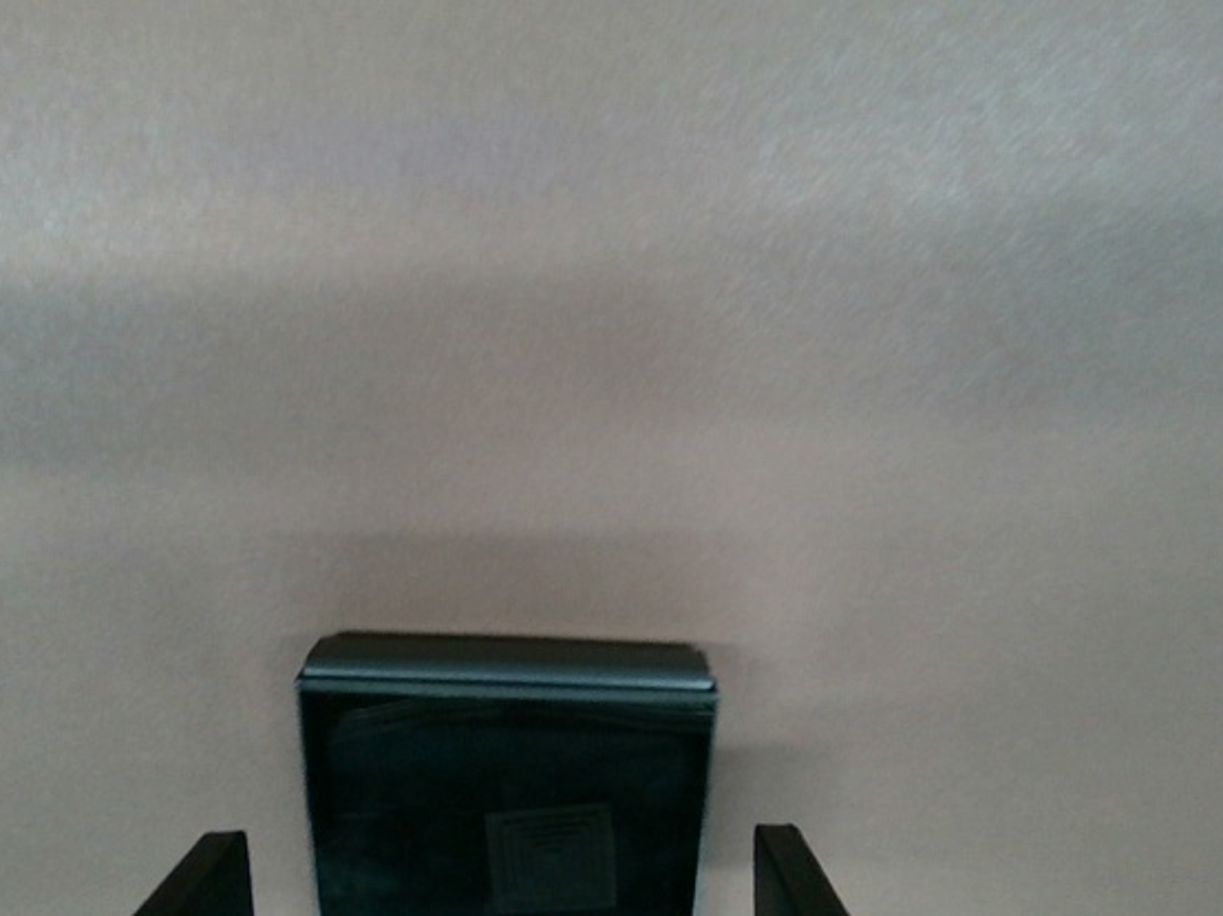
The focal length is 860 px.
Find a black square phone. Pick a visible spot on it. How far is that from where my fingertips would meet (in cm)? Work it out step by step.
Where the fingertips would meet: at (503, 844), depth ~ 16.4 cm
Black square phone: at (506, 784), depth ~ 14.9 cm
Forward = object depth - fingertip depth = 14.9 - 16.4 = -1.5 cm
Right of the fingertips ~ 0.2 cm
Down from the fingertips ~ -1.6 cm
Straight-line distance = sqrt(forward**2 + right**2 + down**2) = sqrt((-1.5)**2 + 0.2**2 + (-1.6)**2) = 2.2 cm
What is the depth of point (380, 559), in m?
0.153
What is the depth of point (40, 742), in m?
0.166
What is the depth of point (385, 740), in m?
0.146
